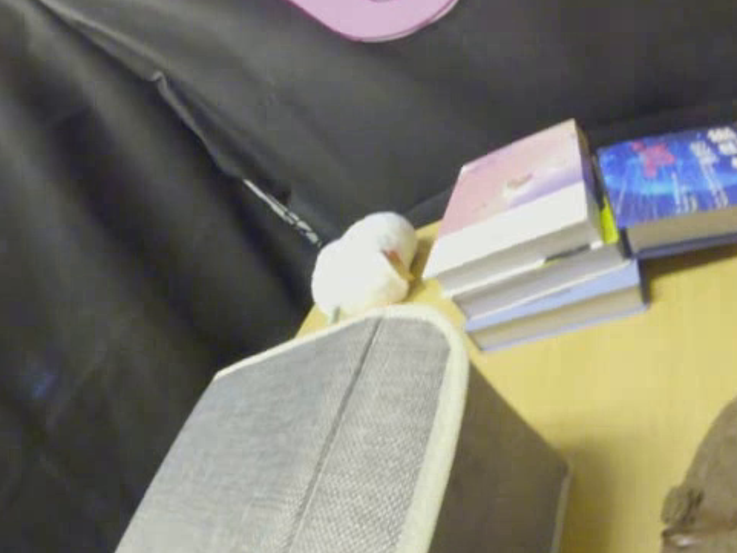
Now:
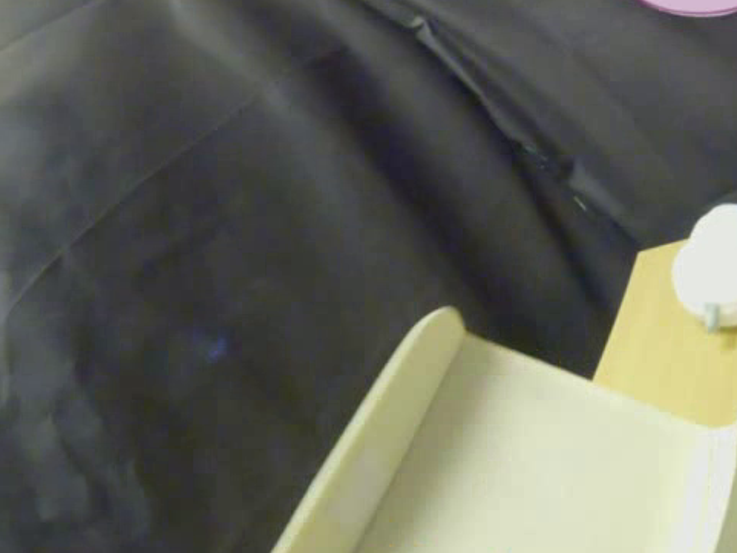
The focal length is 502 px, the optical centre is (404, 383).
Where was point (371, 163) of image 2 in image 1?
[88, 209]
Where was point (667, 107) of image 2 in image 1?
[355, 133]
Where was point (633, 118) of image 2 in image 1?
[328, 146]
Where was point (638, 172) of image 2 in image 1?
[334, 192]
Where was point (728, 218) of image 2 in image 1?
[366, 227]
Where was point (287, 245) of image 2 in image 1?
[16, 283]
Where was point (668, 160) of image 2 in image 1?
[363, 180]
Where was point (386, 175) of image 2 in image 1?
[100, 218]
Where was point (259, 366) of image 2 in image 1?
out of view
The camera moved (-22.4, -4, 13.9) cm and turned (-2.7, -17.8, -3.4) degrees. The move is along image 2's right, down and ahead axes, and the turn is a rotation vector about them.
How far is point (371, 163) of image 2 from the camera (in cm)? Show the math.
Same point in image 1: (88, 209)
Lens distortion: too large to triangulate
Depth by eye ≈ 61.2 cm
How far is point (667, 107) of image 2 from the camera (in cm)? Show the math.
Same point in image 1: (355, 133)
Lens distortion: too large to triangulate
Depth by eye ≈ 58.3 cm
